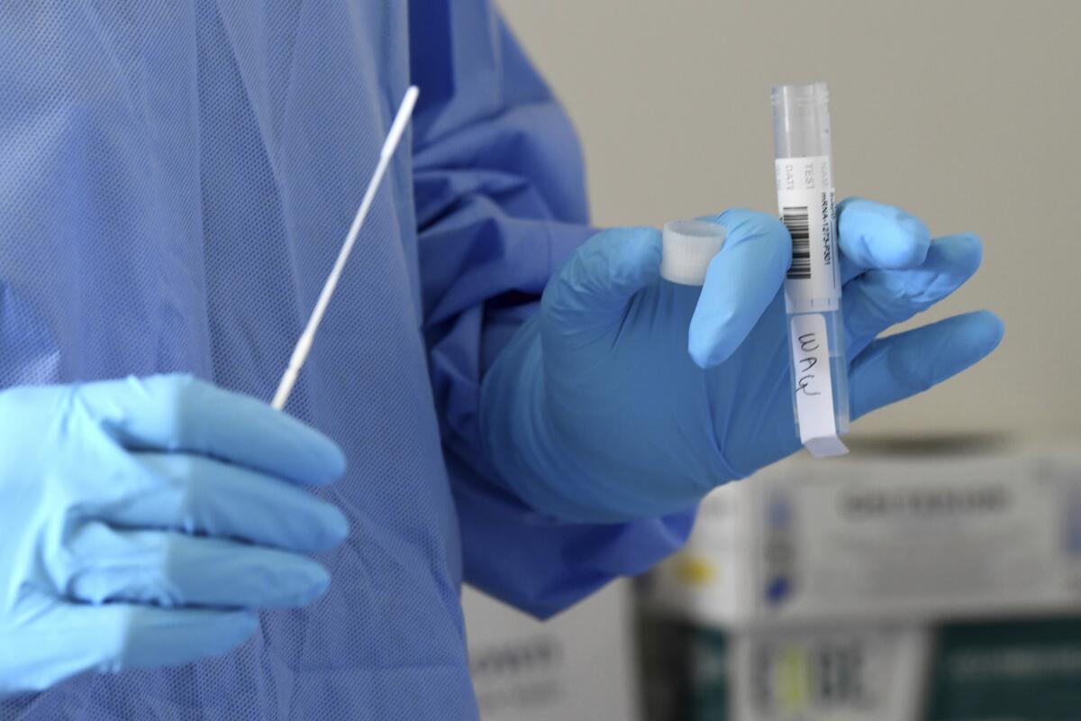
distance from camera to the vial label seen at (810,232):
56 cm
deeper object, point (105,552) vs the blue nitrile glove seen at (731,385):
The blue nitrile glove seen at (731,385)
the white screw cap z distance from camera:
55 cm
farther one between point (300,87) and point (561,575):
Point (561,575)
camera depth of the plastic test tube:
56 cm
depth of point (345,31):
61 cm
distance between the plastic test tube seen at (812,264) and the blue nitrile glove seen at (731,385):
7 cm
